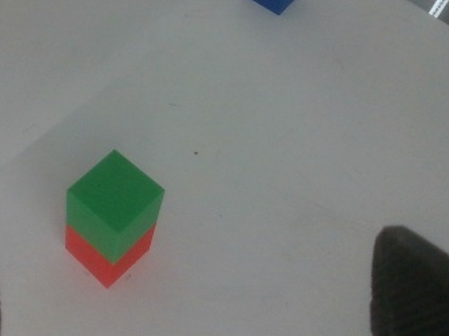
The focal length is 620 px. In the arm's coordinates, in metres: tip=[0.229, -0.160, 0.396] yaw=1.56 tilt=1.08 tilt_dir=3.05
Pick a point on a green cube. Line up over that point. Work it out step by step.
Green cube: pixel (114, 197)
Going straight down, the gripper lands: below the picture
Error right in the picture: about -0.007 m
Error up in the picture: about 0.182 m
Picture right, in the arm's axes = (cos(yaw), sin(yaw)) = (cos(1.56), sin(1.56)) = (0.011, 1.000)
Picture up, in the arm's axes = (-sin(yaw), cos(yaw)) = (-1.000, 0.011)
Move = error right * picture right + error up * picture up = -0.007 * (0.011, 1.000) + 0.182 * (-1.000, 0.011) = (-0.182, -0.005) m
Goal = tip + move = (0.229, -0.160) + (-0.182, -0.005) = (0.047, -0.165) m
Length of the move = sqrt((-0.182)^2 + (-0.005)^2) = 0.182 m
Lined up before moving (within 0.02 m)? 0.182 >= 0.02, so no
